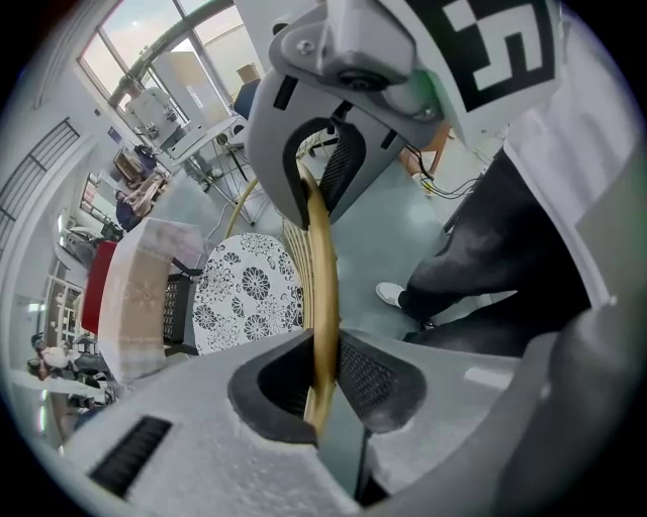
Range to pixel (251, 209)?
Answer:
1214 mm.
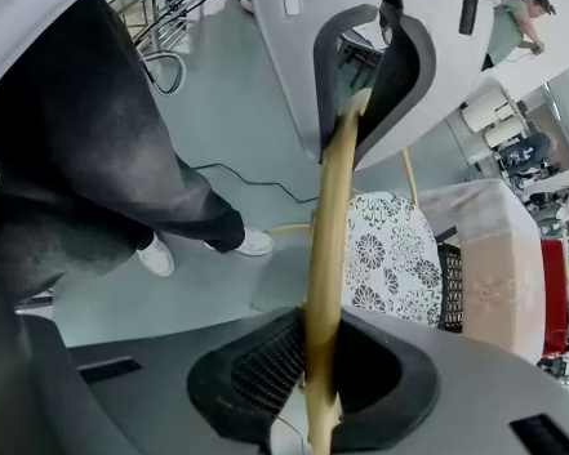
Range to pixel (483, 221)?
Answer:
388 mm.
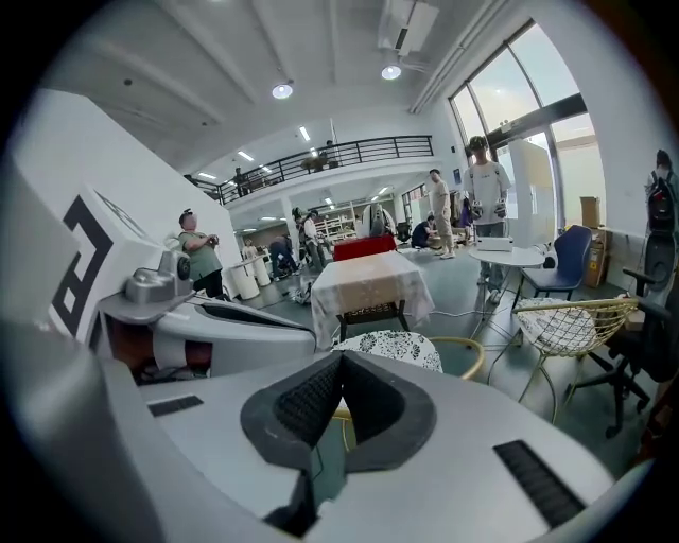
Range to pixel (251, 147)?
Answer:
3737 mm.
